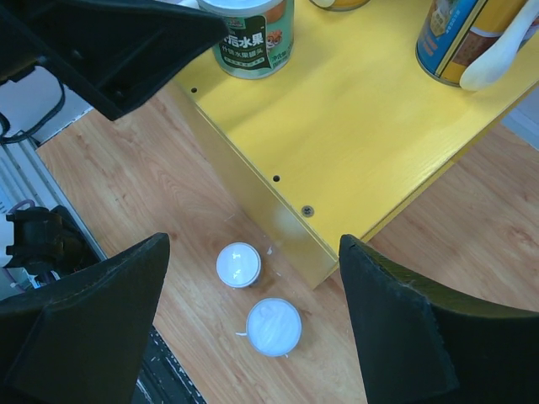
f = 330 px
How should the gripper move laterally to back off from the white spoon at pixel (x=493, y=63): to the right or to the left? left
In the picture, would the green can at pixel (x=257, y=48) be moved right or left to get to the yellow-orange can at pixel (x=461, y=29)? right
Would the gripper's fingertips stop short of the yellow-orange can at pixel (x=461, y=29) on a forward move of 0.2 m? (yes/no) no
